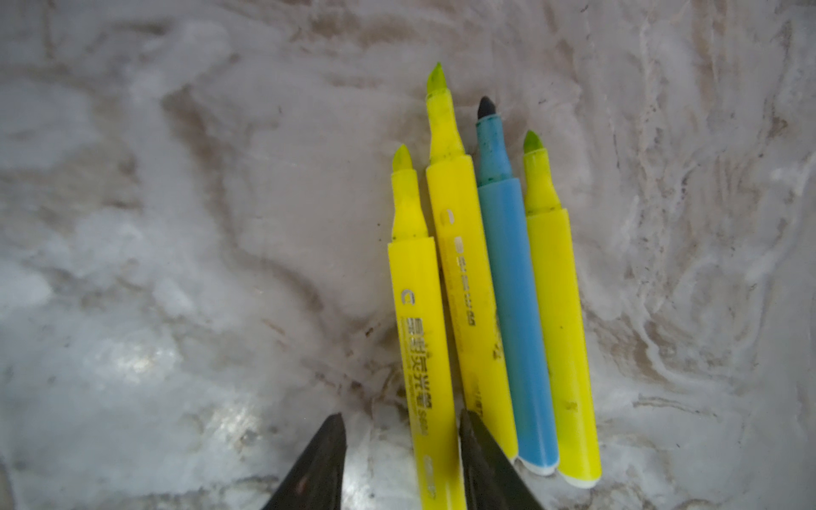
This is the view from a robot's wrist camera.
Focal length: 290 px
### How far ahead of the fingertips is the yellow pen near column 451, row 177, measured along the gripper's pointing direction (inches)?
1.1 in along the approach axis.

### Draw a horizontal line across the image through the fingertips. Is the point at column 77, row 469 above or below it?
The point at column 77, row 469 appears below the fingertips in the image.

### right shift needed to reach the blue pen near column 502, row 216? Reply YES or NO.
YES

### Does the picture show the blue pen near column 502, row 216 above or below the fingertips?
The blue pen near column 502, row 216 appears above the fingertips in the picture.

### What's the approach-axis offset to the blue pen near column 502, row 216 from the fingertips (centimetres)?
2.8 cm along the approach axis.

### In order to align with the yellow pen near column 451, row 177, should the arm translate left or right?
Right, no doubt.

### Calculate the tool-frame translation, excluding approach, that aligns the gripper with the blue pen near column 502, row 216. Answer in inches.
You'd move 1.3 in to the right and 2.4 in up.

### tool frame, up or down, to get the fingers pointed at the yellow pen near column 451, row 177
You'd move up.

